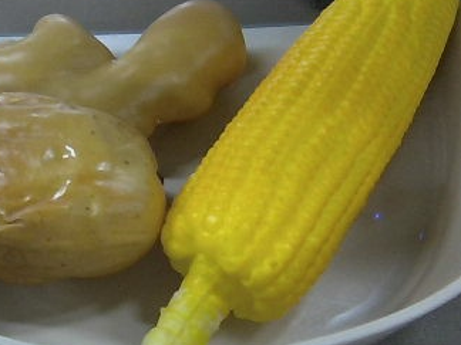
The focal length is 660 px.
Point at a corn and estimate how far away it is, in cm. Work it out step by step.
Pixel: (262, 215)
Edge pixels: (242, 109), (366, 196)
Size in pixels = sqrt((366 - 242)**2 + (196 - 109)**2) = 151 px
Physical size ~ 4.6 cm
Distance = focal length * physical size / size in pixels = 660 * 4.6 / 151 = 20.1 cm
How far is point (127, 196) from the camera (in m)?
0.194
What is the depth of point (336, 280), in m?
0.216
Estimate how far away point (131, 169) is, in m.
0.196
